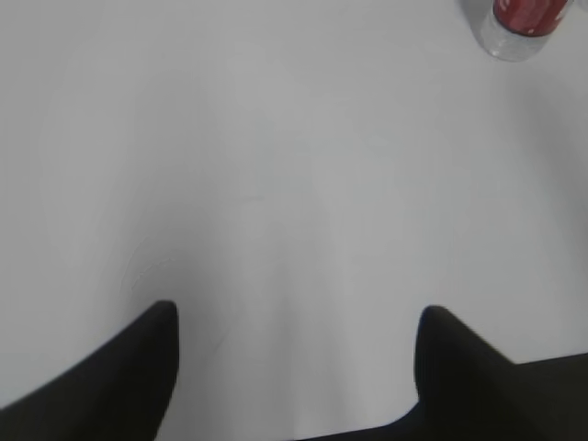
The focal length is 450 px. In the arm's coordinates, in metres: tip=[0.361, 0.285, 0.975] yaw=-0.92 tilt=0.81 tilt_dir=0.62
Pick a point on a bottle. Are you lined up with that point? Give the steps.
Bottle: at (534, 17)
Spot straight below the gripper: (289, 391)
Offset right in the image ≈ 0.191 m
Offset up in the image ≈ 0.276 m
Image right, in the arm's axes = (cos(yaw), sin(yaw)) = (cos(-0.92), sin(-0.92)) = (0.606, -0.796)
Image up, in the arm's axes = (-sin(yaw), cos(yaw)) = (0.796, 0.606)
Move = offset right × image right + offset up × image up = 0.191 × (0.606, -0.796) + 0.276 × (0.796, 0.606) = (0.335, 0.015) m
New position = tip + move = (0.361, 0.285) + (0.335, 0.015) = (0.696, 0.300) m
Distance to move = √(0.335² + 0.015²) = 0.335 m
Lined up (within 0.02 m)? 0.335 ≥ 0.02, so no
